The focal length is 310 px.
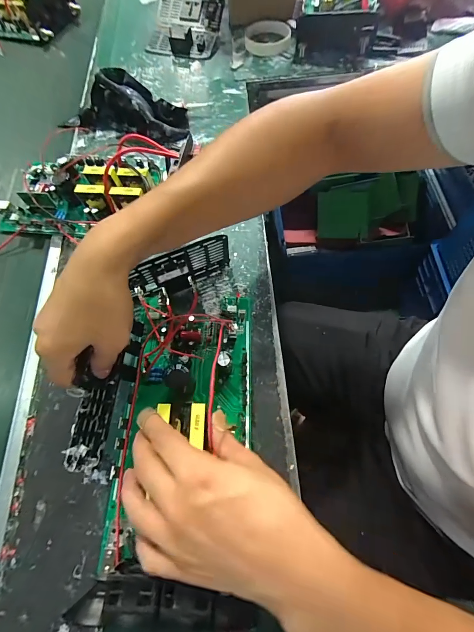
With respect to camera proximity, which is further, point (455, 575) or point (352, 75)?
point (352, 75)

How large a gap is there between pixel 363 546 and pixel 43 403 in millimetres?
471

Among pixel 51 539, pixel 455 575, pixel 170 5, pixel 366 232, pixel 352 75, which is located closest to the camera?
pixel 51 539

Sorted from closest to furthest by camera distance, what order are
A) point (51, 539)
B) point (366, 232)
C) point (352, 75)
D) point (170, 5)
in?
point (51, 539)
point (352, 75)
point (170, 5)
point (366, 232)

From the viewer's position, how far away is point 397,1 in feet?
1.829

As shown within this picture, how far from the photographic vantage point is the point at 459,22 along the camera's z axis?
0.529m

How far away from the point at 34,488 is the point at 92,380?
0.125m

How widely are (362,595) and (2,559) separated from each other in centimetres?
30.3

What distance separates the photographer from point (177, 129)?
18.37 inches

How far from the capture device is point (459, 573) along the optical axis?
42.3 centimetres

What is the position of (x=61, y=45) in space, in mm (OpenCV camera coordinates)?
(-359, -553, 598)

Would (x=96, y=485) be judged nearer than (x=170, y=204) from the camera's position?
No

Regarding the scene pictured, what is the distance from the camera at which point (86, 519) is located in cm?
29.4

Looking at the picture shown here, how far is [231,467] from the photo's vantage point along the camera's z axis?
8.44 inches

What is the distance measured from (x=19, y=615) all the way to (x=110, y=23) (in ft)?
2.863

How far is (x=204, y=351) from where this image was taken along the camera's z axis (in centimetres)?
34.4

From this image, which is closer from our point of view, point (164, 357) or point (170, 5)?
point (164, 357)

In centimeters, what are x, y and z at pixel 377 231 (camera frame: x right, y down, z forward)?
(48.4, -29.2, 105.0)

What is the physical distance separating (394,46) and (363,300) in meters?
0.761

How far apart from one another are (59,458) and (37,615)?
0.385 ft

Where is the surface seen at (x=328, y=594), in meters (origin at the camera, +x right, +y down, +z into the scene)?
(0.051, 0.156, 0.181)

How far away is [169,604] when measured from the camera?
0.758ft

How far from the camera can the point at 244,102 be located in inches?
19.88
